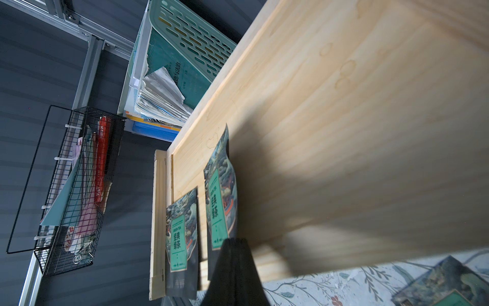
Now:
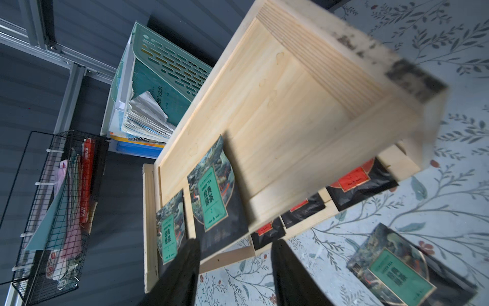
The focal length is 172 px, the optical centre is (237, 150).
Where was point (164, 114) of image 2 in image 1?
[181, 95]
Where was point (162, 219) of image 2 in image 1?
[172, 217]
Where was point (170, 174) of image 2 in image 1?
[183, 165]
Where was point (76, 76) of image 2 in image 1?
[94, 50]
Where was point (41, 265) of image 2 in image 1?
[61, 236]
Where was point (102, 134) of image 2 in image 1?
[118, 112]
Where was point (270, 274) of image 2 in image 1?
[288, 284]
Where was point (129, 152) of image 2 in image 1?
[144, 133]
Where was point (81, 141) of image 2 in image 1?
[98, 119]
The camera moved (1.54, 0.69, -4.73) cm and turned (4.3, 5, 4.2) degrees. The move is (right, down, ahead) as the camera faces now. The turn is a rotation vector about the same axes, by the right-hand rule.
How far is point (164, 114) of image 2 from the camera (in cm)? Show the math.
In image 1: (181, 95)
Lens distortion: small
Without the rotation = (181, 95) rotated by (-4.3, -5, -4.2) degrees = (162, 112)
Shift in x = 162 − 164 = -2 px, too small to triangulate
Depth by eye ≈ 39.2 cm
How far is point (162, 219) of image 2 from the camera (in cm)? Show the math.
In image 1: (172, 217)
Lens distortion: small
Without the rotation = (172, 217) rotated by (-4.3, -5, -4.2) degrees = (158, 241)
Shift in y = 241 − 219 = 22 px
Pixels from centre = 241 − 150 = 91 px
Depth = (focal length × move down − pixels from centre × move ahead) ÷ shift = (172 × 0.69 − 91 × (-4.73)) ÷ 22 = (118.68 − (-430.43)) ÷ 22 = 549.11 ÷ 22 = 25.0 cm
